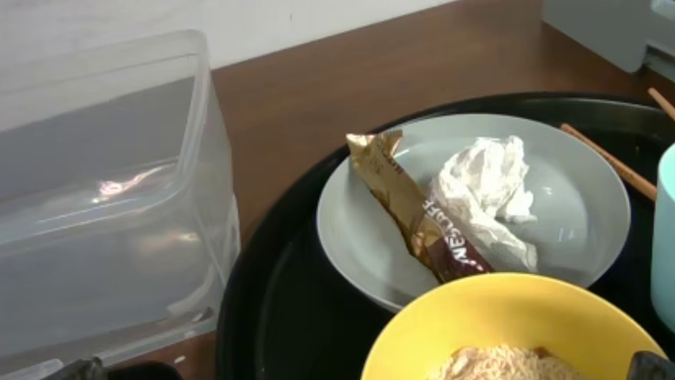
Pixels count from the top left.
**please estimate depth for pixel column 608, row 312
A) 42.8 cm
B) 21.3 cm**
B) 21.3 cm

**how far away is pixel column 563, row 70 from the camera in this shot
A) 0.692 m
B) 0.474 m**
B) 0.474 m

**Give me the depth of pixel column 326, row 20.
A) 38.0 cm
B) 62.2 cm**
B) 62.2 cm

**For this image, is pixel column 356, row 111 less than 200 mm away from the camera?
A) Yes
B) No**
B) No

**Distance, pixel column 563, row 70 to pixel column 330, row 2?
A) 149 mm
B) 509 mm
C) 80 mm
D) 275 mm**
D) 275 mm

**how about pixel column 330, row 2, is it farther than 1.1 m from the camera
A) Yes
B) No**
B) No

